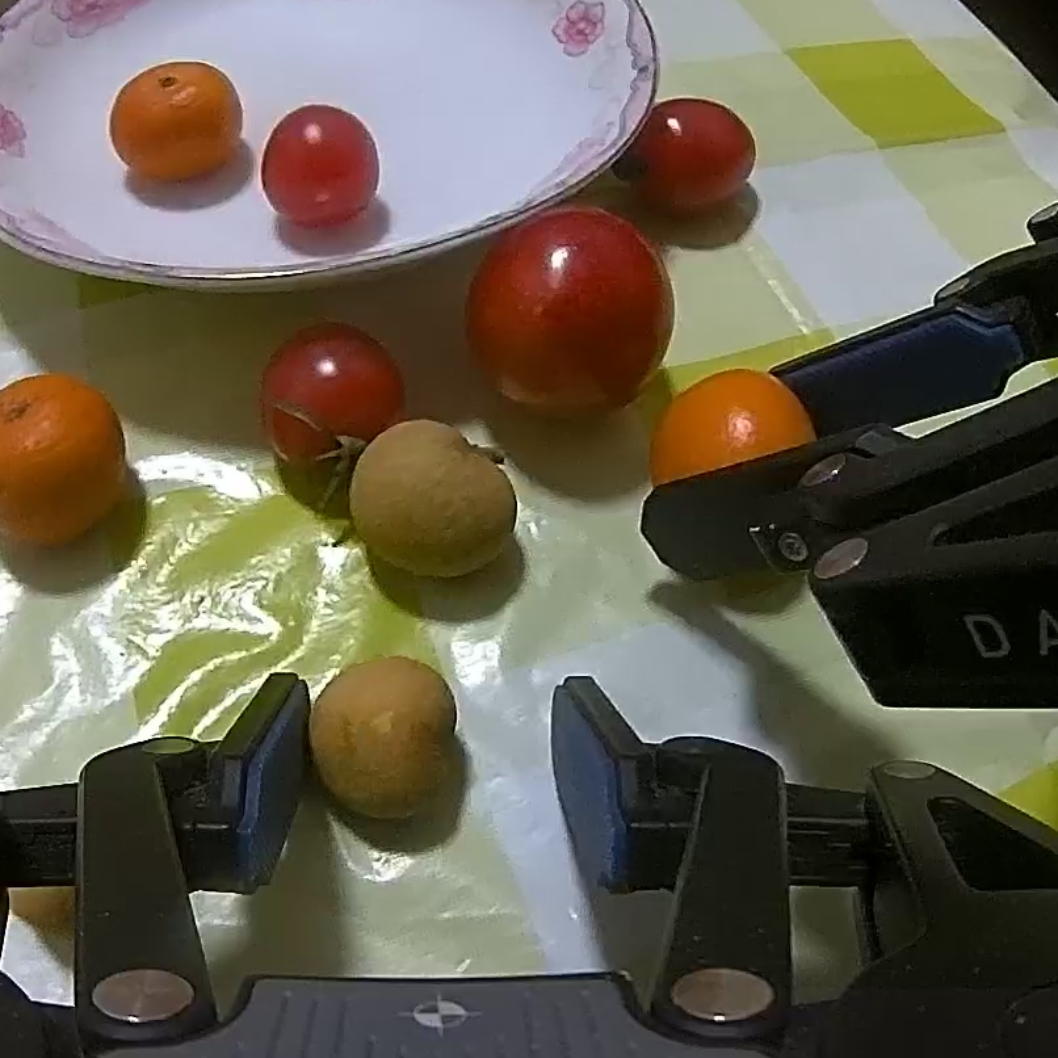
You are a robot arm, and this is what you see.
Prompt: Which direction would be a mistaken instruction for sliding from the big tomato @ (569, 307) over to the brown longan in this image, left or right?
Response: right

Prompt: If the cherry tomato @ (319, 166) were pushed toward the right edge of the photo, would it get horizontally farther from the big tomato @ (569, 307)?
Response: no

